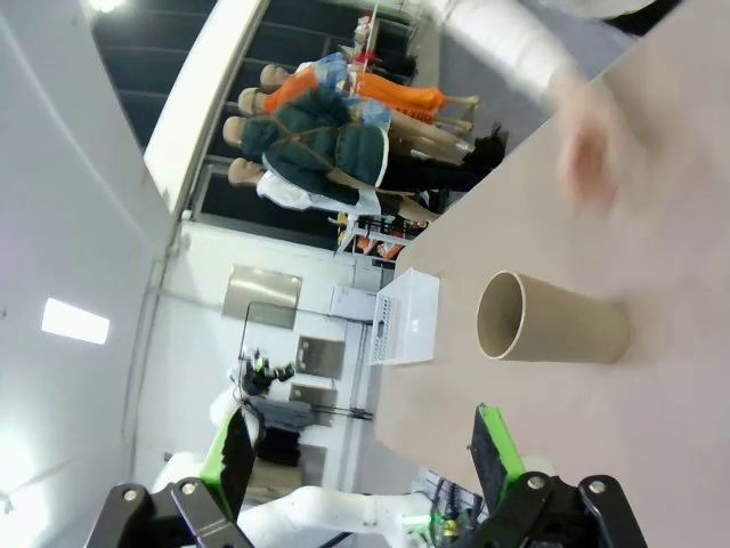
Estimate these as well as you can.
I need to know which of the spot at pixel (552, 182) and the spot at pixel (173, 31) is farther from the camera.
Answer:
the spot at pixel (173, 31)
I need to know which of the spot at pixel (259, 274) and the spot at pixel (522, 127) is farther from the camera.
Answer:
the spot at pixel (259, 274)
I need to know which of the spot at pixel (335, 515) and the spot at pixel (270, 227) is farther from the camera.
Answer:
the spot at pixel (270, 227)
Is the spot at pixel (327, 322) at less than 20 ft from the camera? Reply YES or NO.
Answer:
YES
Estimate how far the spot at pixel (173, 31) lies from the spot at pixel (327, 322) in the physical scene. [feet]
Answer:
12.7 ft
